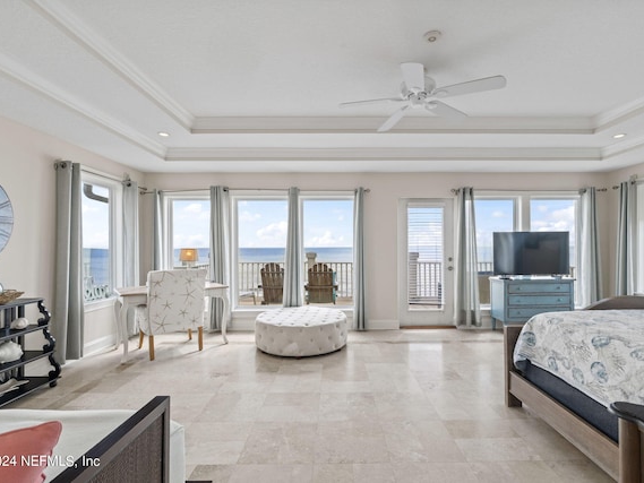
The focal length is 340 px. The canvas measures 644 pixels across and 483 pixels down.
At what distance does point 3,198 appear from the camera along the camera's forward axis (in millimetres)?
3208

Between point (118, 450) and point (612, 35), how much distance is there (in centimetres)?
338

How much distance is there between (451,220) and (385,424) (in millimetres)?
3678

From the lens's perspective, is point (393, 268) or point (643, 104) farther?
point (393, 268)

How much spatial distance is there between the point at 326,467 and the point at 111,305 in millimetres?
3831

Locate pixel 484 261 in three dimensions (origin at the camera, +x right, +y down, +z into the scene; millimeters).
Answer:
(2581, 323, 5313)

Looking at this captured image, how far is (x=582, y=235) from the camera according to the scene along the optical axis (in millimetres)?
5148

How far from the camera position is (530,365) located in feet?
8.16

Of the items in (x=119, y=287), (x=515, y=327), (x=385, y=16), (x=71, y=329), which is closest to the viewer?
(x=385, y=16)

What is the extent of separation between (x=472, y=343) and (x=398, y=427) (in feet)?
7.96

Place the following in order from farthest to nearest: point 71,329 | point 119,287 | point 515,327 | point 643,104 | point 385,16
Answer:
point 119,287
point 71,329
point 643,104
point 515,327
point 385,16

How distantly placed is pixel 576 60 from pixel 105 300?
5.55 m

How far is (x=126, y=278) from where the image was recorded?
4835 millimetres

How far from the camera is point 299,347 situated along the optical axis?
3875 mm

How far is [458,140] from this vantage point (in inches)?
161

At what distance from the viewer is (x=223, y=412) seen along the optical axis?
2.72m

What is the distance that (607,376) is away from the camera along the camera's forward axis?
5.64 ft

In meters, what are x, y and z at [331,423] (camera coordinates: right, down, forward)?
(0.07, 1.32, 2.49)

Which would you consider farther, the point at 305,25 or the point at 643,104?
the point at 643,104

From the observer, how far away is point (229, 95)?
325 centimetres

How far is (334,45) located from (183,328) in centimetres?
335

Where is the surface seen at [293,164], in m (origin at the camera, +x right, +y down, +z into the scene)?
(-0.38, -1.06, 4.76)
